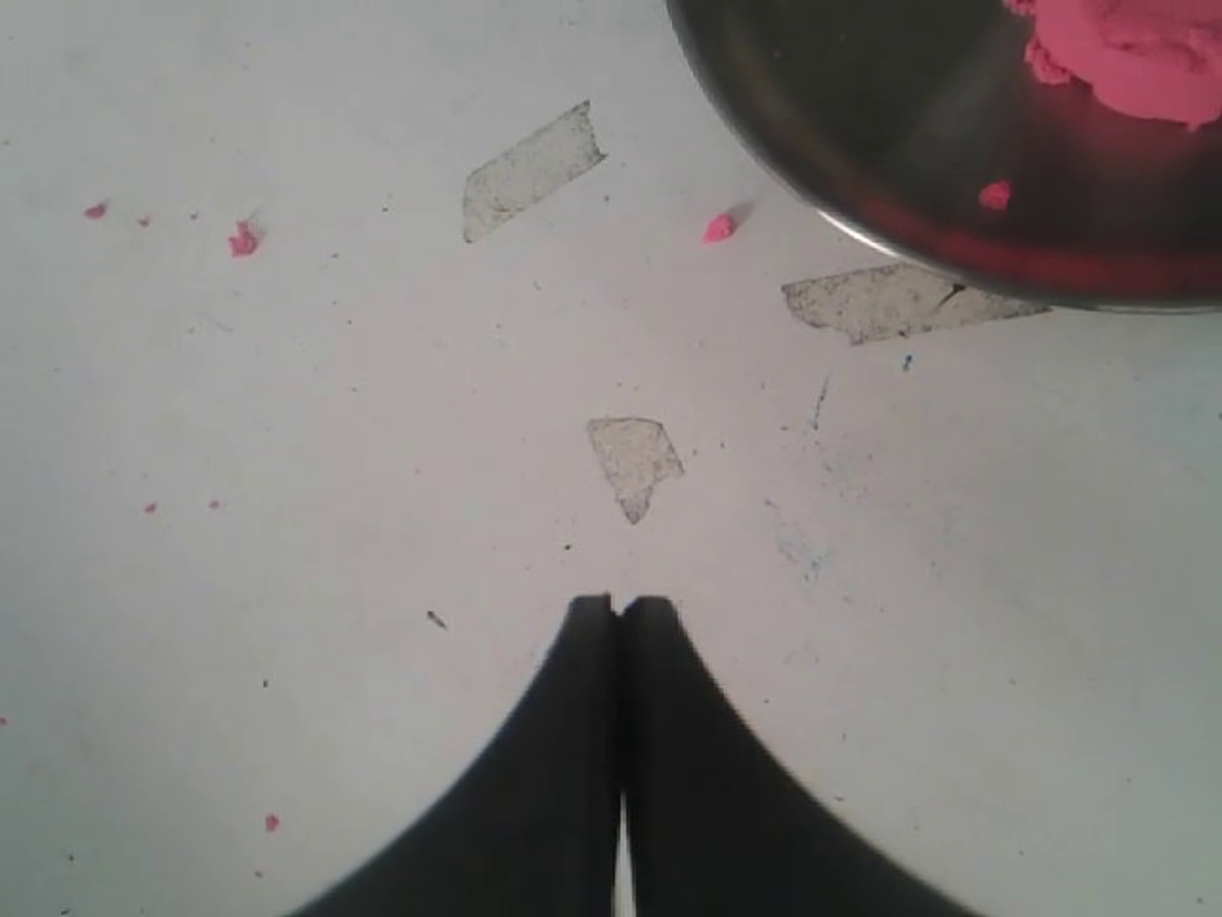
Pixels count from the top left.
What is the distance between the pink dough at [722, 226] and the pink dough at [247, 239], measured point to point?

Just about 15.6 cm.

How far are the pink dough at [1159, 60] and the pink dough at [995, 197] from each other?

Best guess: 5.2 cm.

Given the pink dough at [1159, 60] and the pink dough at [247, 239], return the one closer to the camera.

The pink dough at [1159, 60] is nearer the lens.

